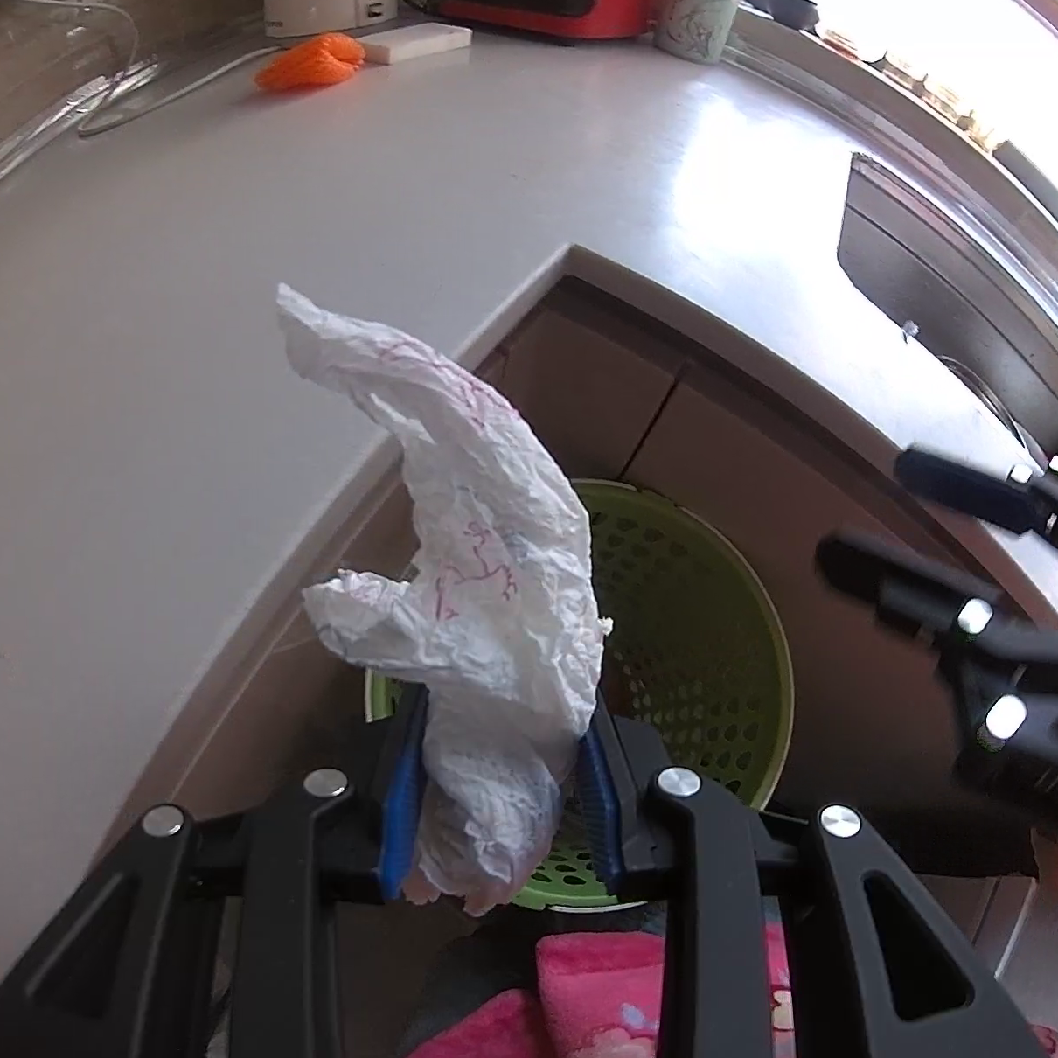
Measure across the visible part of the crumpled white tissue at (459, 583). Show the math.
Real size ≈ 4.8 cm
Endpoints: (306, 615), (590, 557)
Size in pixels = √((590 - 306)² + (615 - 557)²) = 290 px
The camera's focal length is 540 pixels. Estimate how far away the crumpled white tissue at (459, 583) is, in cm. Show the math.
Depth = focal length · real size / size in pixels = 540 · 4.8 / 290 = 8.9 cm
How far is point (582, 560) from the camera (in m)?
0.088
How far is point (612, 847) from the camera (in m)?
0.066
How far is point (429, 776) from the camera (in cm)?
9.0
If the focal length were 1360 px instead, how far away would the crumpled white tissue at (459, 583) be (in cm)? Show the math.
Depth = focal length · real size / size in pixels = 1360 · 4.8 / 290 = 22.5 cm
